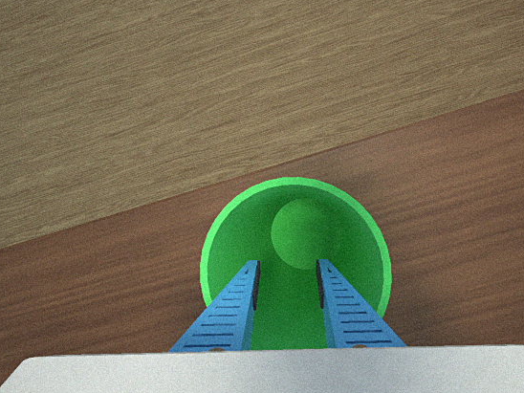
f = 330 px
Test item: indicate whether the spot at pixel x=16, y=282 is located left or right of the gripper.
left
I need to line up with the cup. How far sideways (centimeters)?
right: 0.5 cm
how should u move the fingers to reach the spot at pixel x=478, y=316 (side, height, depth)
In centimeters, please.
right: 12.4 cm, then down: 7.2 cm, then forward: 4.3 cm
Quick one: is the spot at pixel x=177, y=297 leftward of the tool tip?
yep
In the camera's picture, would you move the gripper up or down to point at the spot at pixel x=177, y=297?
down
